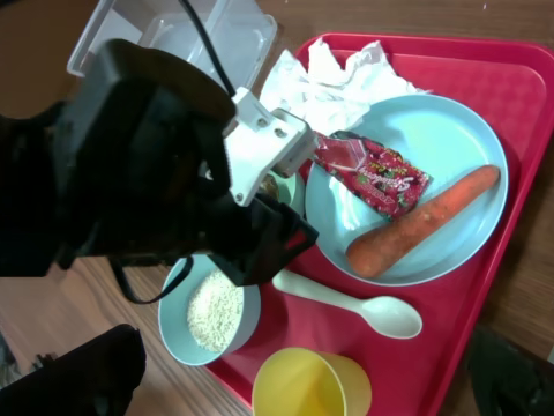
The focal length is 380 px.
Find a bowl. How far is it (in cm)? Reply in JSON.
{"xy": [189, 354], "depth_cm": 38.9}
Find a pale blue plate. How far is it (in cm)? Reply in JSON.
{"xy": [426, 126], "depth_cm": 36.1}
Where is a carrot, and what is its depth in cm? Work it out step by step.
Position in the image: (382, 246)
Opposite edges: (353, 267), (490, 165)
Size in the image = √((490 - 353)² + (267 - 165)²) = 171 px
Real size ≈ 14.1 cm
Distance = focal length × real size / size in the image = 380 × 14.1 / 171 = 31.3 cm
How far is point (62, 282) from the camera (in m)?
0.60
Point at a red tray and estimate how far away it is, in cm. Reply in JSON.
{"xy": [506, 76], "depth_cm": 34.0}
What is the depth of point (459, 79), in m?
0.36
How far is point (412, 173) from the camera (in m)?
0.35
